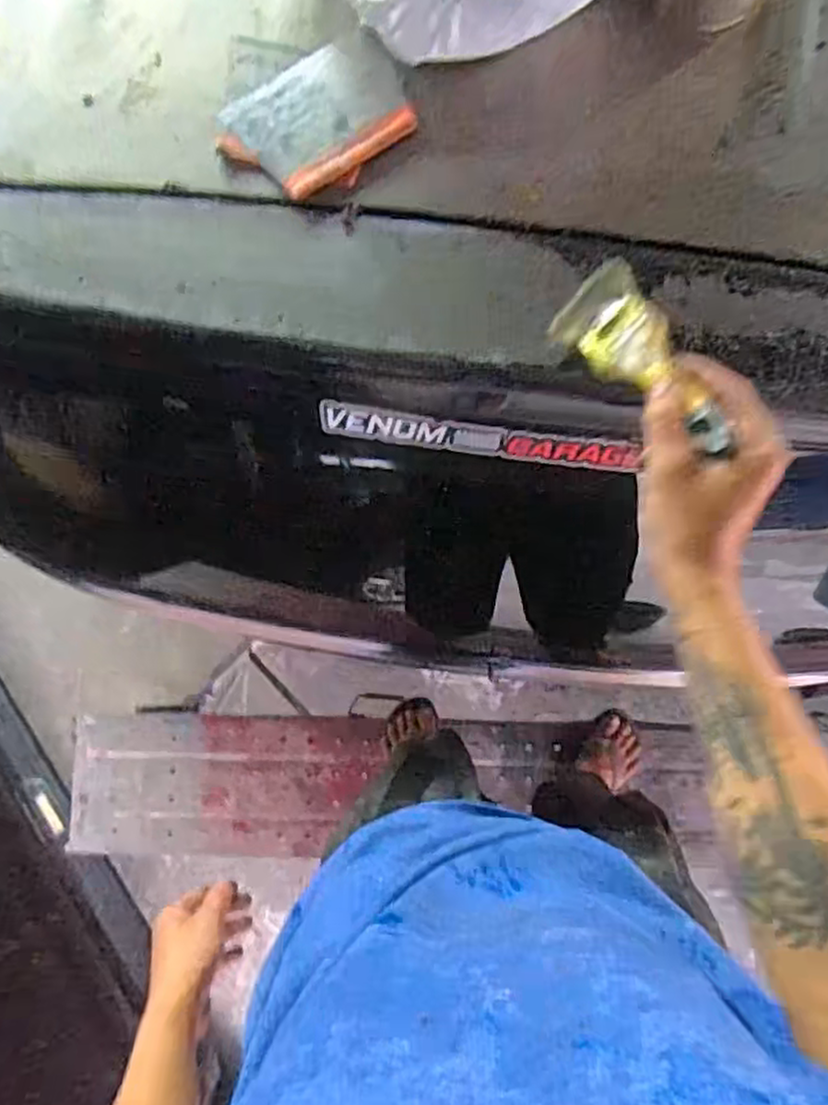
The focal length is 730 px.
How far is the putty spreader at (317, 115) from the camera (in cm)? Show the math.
Endpoints: (223, 157), (389, 56)
Real span ≈ 15.6 cm
Span in pixels = √((389 − 223)² + (157 − 56)²) = 194 px
Distance = focal length × real span ÷ span in pixels = 730 × 15.6 ÷ 194 = 58.7 cm
